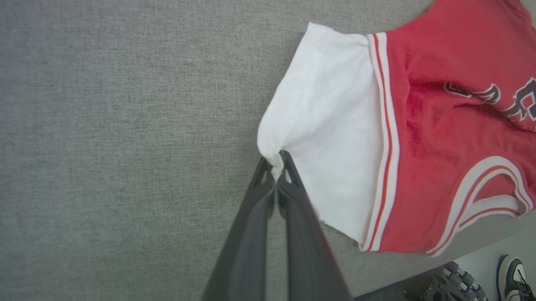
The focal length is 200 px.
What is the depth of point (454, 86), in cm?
16.3
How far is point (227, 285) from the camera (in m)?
0.050
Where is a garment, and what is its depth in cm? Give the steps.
Location: (399, 117)
Edges: (396, 29), (396, 251)
Size in pixels = 251 - 29 = 222 px
Real size ≈ 18.0 cm
Distance = focal length × real size / size in pixels = 200 × 18.0 / 222 = 16.2 cm
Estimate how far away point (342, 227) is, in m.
0.150
